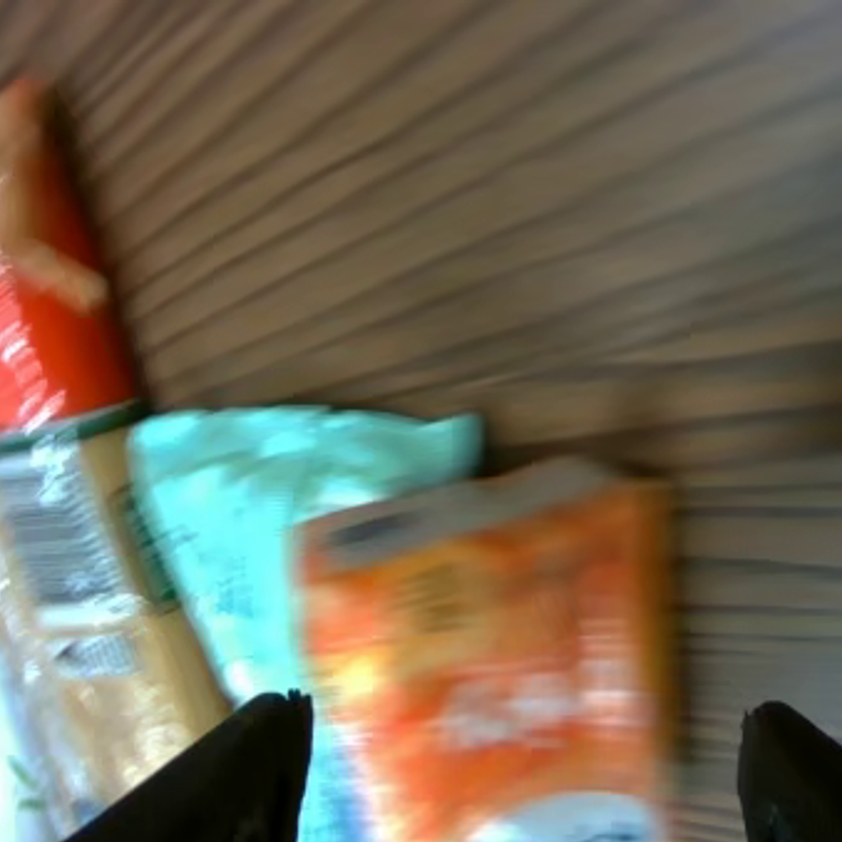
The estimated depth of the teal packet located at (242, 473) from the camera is 15.9 centimetres.
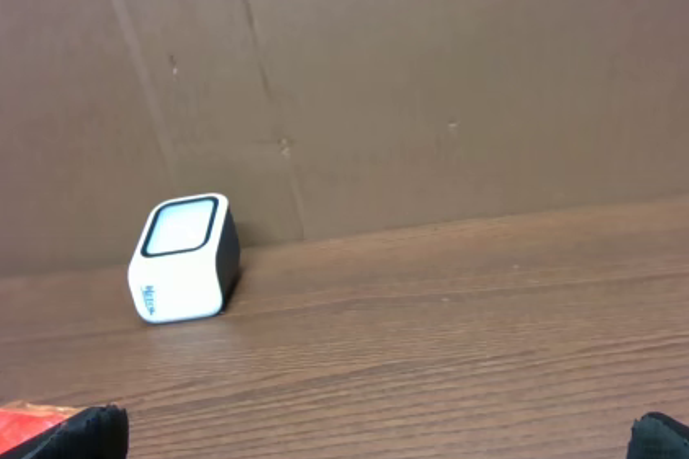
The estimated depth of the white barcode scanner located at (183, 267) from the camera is 50.5 centimetres.
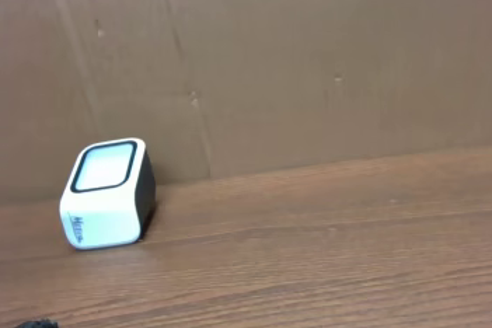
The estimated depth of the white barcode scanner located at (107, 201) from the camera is 50.5 centimetres.
